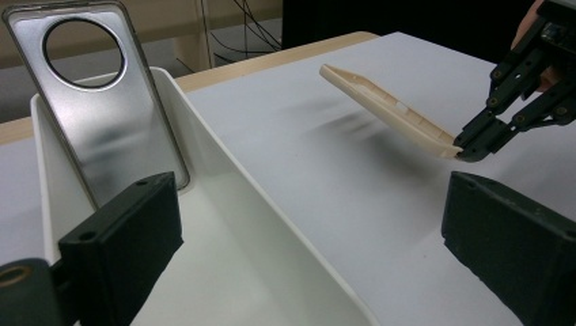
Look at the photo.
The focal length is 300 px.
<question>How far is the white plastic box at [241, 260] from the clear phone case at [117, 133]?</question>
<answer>147 mm</answer>
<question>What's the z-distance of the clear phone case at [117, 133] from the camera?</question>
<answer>245 mm</answer>
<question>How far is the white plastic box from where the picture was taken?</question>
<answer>224 mm</answer>
